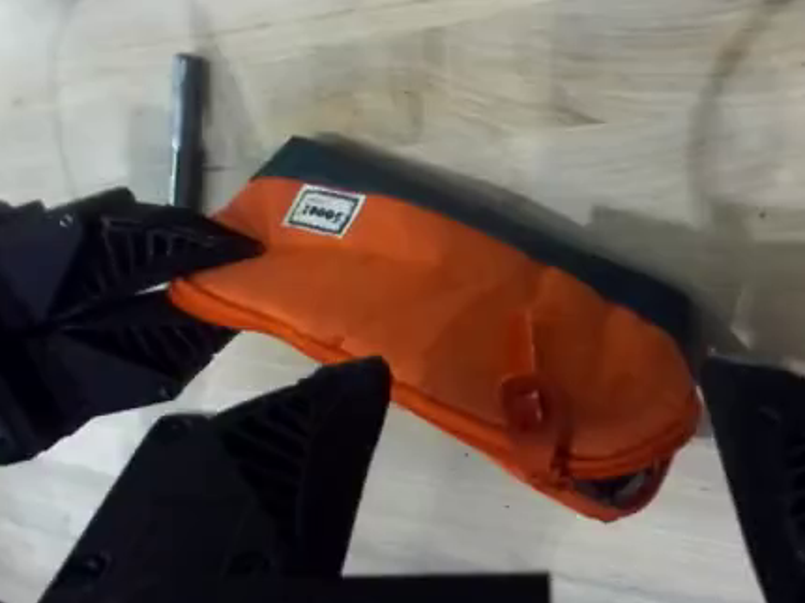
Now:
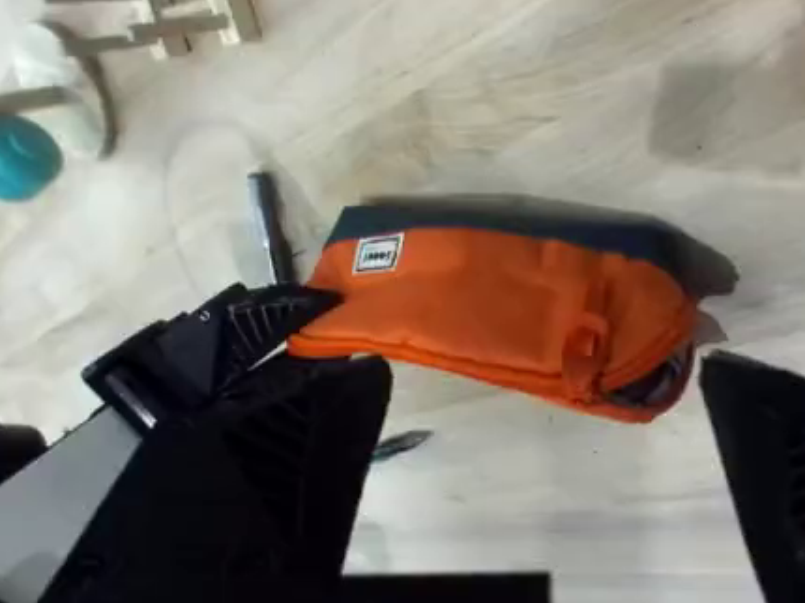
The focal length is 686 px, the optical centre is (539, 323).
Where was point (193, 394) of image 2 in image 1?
[17, 313]
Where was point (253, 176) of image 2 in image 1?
[183, 57]
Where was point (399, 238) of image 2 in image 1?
[358, 201]
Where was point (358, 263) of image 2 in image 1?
[294, 213]
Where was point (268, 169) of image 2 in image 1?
[206, 55]
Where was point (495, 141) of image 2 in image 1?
[513, 122]
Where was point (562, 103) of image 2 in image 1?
[614, 107]
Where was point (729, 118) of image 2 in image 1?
out of view
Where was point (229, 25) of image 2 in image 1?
out of view
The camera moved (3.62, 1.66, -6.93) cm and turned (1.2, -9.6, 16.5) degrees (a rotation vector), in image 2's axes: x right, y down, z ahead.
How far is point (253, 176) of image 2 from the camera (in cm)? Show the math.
In image 1: (183, 57)
Lens distortion: small
Corrected for the turn = (183, 57) rotated by (-1.2, 9.6, -16.5) degrees = (266, 179)
Shift in x = 266 - 253 = 13 px
Pixels from centre = 266 - 539 = -273 px
Depth = (focal length · move right - pixels from centre · move ahead) / shift = (686 · 3.62 - (-273) · (-6.93)) / 13 = (2483.32 - 1891.89) / 13 = 591.43 / 13 = 45.5 cm
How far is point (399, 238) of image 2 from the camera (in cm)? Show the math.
In image 1: (358, 201)
Lens distortion: small
Corrected for the turn = (358, 201) rotated by (-1.2, 9.6, -16.5) degrees = (452, 258)
Shift in x = 452 - 399 = 53 px
Pixels from centre = 452 - 539 = -87 px
Depth = (focal length · move right - pixels from centre · move ahead) / shift = (686 · 3.62 - (-87) · (-6.93)) / 53 = (2483.32 - 602.91) / 53 = 1880.41 / 53 = 35.5 cm
